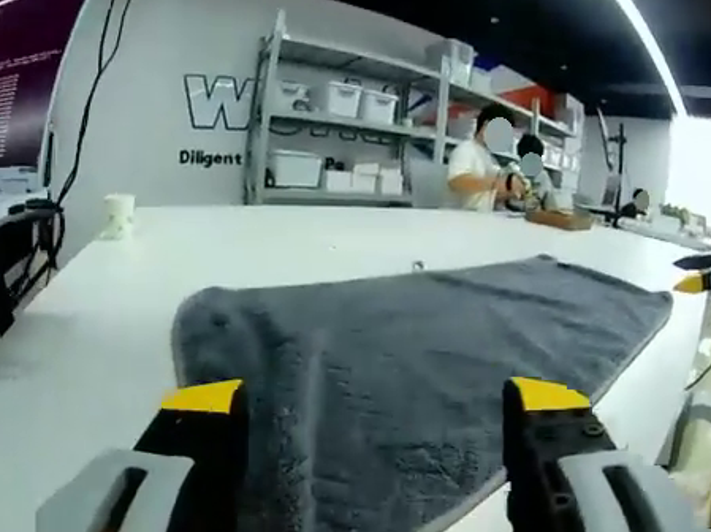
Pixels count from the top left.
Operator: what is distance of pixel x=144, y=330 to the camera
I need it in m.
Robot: 0.268 m.
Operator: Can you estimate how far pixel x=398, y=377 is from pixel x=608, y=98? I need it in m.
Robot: 6.400 m.
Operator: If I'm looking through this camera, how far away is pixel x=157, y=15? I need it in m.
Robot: 1.746 m.
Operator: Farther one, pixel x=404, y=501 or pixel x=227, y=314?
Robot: Pixel x=227, y=314.
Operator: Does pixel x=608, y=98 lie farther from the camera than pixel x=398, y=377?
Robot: Yes.
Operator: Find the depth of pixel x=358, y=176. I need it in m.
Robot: 2.735 m.
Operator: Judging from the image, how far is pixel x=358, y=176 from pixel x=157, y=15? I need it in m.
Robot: 2.260 m.
